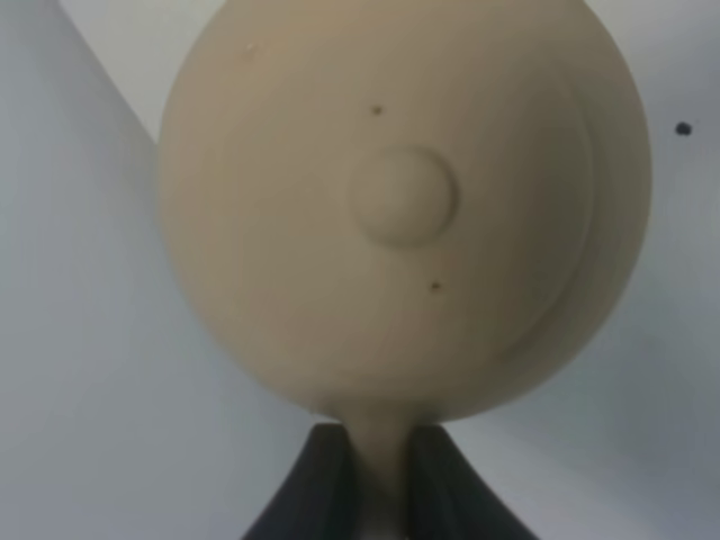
The offset in depth of pixel (x=18, y=446) relative to pixel (x=593, y=449) is 93 millimeters.
The offset in depth of pixel (x=69, y=474) relative to pixel (x=315, y=136) is 214 millimeters.
The offset in depth of pixel (x=551, y=405) relative to pixel (x=709, y=428) is 36 millimeters.
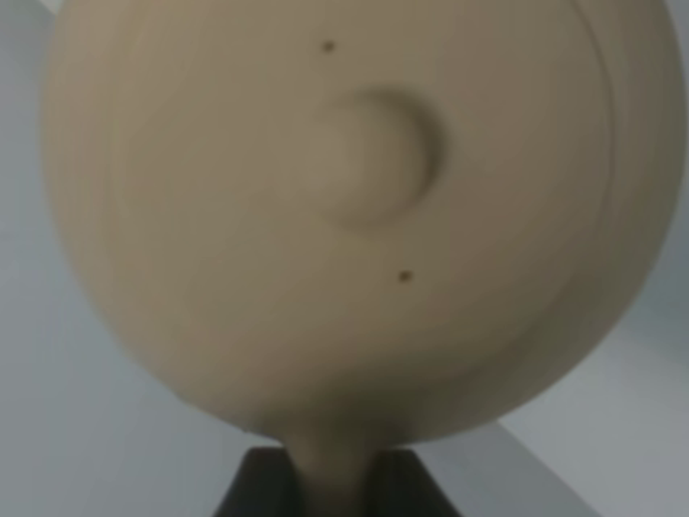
The offset in depth of pixel (x=435, y=458) relative to pixel (x=228, y=193) is 221 millimeters.
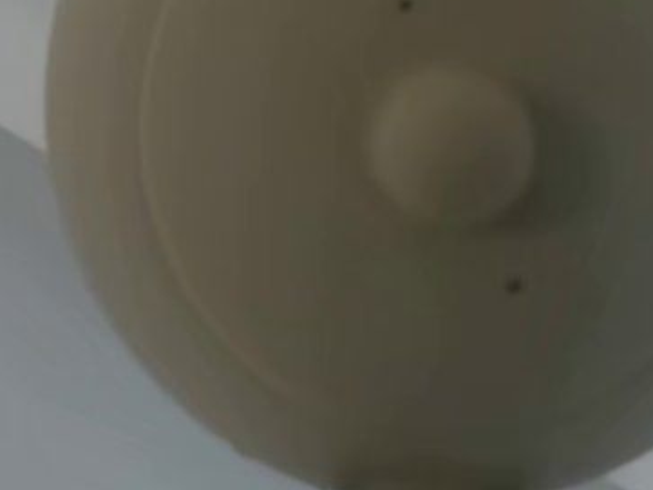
The offset in depth of pixel (x=140, y=393) relative to pixel (x=22, y=47) is 56 millimeters.
